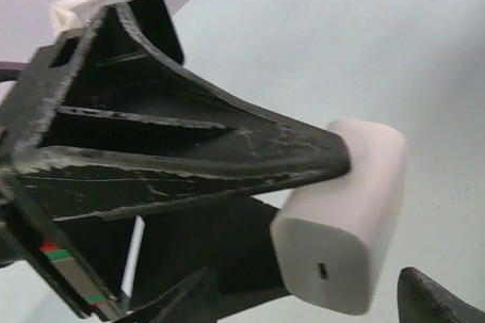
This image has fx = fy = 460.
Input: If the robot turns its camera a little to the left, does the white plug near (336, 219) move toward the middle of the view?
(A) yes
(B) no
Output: B
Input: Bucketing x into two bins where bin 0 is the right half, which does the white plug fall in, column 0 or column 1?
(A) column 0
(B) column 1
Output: A
